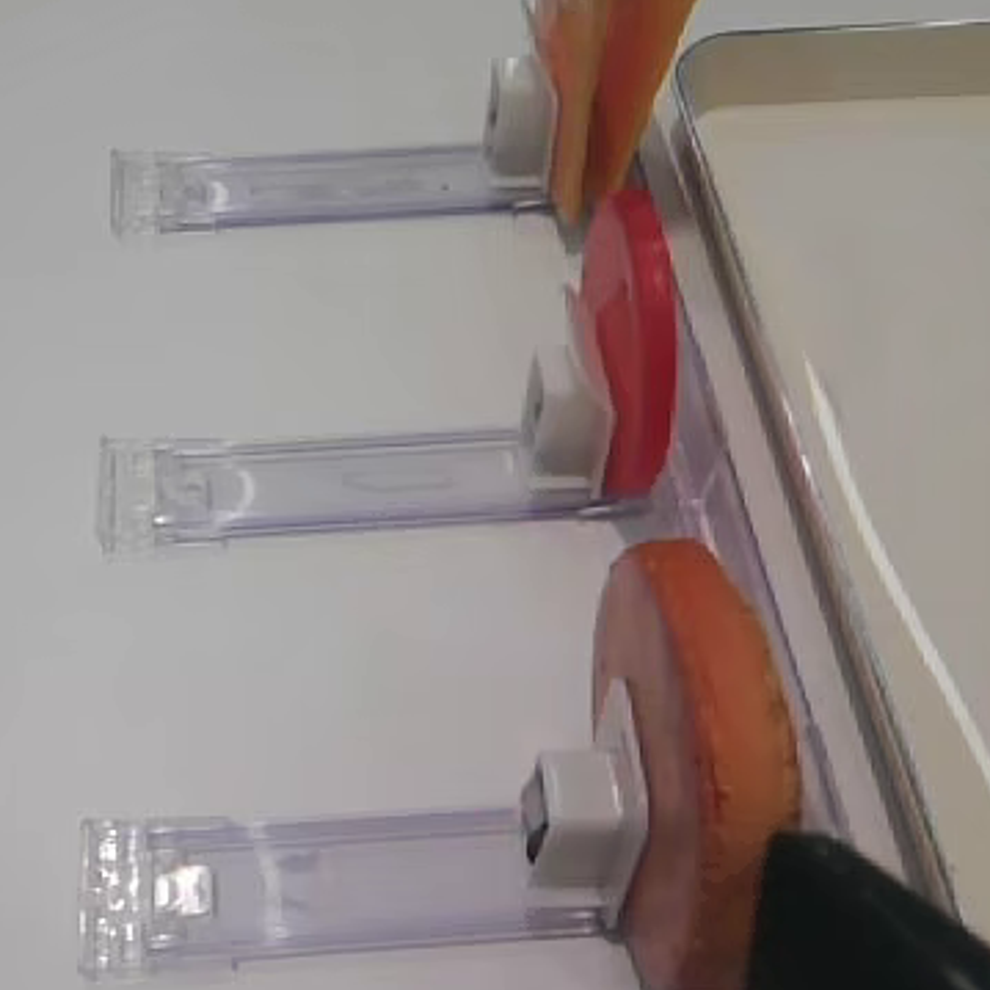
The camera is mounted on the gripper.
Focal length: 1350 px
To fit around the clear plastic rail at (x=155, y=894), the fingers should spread 0.032 metres.
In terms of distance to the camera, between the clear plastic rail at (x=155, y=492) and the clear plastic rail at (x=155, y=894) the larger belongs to the clear plastic rail at (x=155, y=492).
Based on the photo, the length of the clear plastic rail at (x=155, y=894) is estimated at 0.116 metres.
